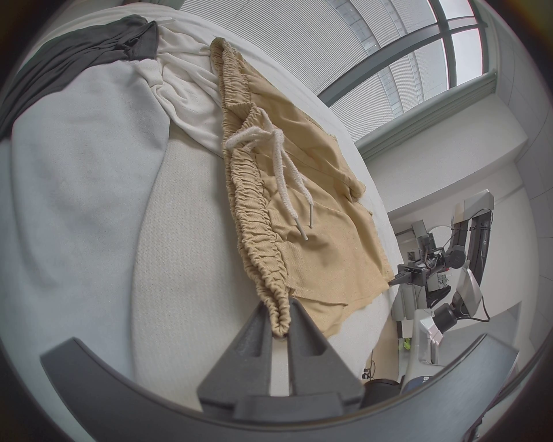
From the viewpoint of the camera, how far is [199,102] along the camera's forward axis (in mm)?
111

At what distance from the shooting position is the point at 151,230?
0.076 m

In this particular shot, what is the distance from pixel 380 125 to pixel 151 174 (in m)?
2.083

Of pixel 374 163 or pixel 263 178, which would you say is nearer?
pixel 263 178

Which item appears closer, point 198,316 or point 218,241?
point 198,316

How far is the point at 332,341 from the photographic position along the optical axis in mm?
137

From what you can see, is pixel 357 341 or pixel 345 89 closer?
pixel 357 341

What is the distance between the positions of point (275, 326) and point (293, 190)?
122mm

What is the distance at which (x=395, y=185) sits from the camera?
155.9 cm

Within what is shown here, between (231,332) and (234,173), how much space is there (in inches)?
4.40

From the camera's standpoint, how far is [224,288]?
0.094m

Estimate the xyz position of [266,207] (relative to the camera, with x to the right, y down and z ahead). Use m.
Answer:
(-0.007, -0.010, 0.112)

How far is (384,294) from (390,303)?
0.105 meters

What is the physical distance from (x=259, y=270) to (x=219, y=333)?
2.05 inches

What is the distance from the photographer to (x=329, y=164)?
0.203m

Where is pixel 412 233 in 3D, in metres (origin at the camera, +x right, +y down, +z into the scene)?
(2.049, 0.193, 1.755)

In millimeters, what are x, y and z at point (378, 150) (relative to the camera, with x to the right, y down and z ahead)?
(1311, -905, 1569)

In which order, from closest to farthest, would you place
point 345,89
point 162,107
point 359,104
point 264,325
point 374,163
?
point 264,325 → point 162,107 → point 345,89 → point 359,104 → point 374,163

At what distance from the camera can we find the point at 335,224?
0.212 m

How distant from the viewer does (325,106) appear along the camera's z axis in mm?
989

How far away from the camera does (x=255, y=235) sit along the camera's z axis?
94mm

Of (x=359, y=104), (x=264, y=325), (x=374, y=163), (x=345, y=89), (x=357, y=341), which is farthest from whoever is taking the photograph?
(x=374, y=163)

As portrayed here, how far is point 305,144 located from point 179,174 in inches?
5.78
